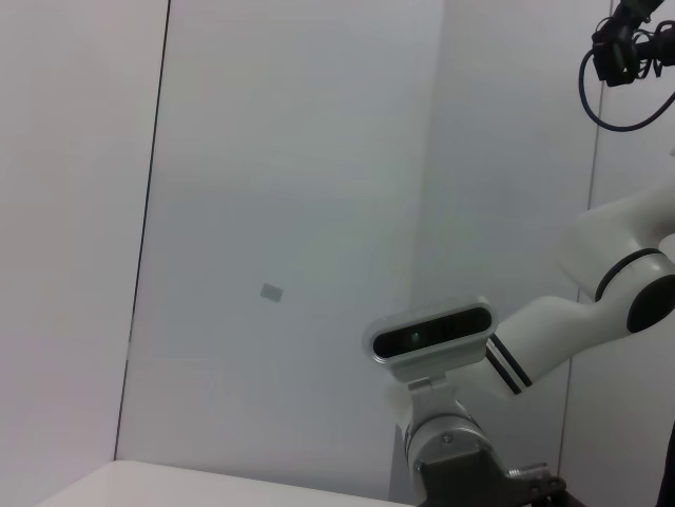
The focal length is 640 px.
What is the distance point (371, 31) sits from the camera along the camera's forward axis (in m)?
0.898

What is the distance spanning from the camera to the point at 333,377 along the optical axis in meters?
0.873

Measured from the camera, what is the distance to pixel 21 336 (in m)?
0.638

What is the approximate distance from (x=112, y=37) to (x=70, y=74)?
0.325 ft

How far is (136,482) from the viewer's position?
0.803m

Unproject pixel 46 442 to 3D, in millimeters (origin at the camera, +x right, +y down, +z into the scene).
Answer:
(-307, 201, 703)

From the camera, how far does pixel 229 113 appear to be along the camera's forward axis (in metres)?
0.885

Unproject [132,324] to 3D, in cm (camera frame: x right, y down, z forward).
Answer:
(-26.6, 9.2, 86.9)

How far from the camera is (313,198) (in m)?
0.884

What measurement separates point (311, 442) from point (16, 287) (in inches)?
16.99

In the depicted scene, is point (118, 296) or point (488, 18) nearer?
point (118, 296)

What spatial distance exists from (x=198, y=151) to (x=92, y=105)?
0.183 m

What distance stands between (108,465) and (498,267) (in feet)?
2.045

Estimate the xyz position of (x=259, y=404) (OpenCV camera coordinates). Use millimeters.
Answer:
(-95, 200, 871)

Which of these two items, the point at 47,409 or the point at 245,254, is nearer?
the point at 47,409

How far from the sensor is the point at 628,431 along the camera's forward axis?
3.533ft

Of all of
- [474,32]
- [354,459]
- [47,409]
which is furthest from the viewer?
[474,32]

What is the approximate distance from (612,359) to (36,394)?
87.3 centimetres

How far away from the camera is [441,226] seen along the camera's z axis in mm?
995

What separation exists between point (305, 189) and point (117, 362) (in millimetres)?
338

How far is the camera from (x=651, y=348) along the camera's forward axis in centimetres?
108.2

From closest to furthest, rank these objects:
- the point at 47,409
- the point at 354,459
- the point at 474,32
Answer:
the point at 47,409, the point at 354,459, the point at 474,32

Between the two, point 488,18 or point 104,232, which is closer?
point 104,232
